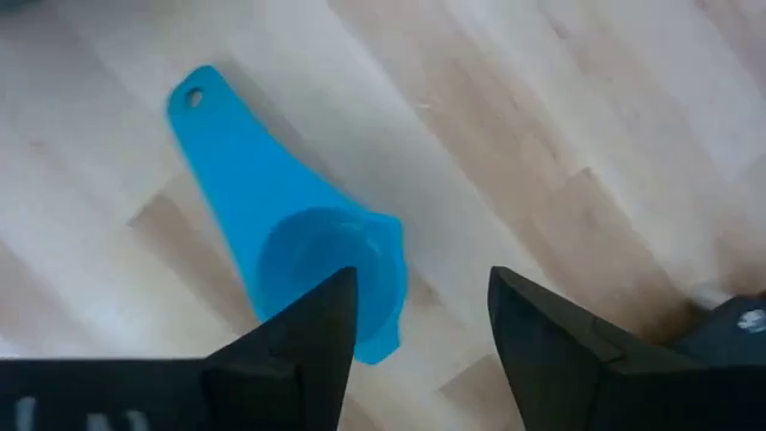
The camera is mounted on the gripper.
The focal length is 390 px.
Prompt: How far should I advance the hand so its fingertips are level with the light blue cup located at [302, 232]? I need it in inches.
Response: 1.7

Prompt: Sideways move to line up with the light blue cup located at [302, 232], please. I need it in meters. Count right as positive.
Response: -0.043

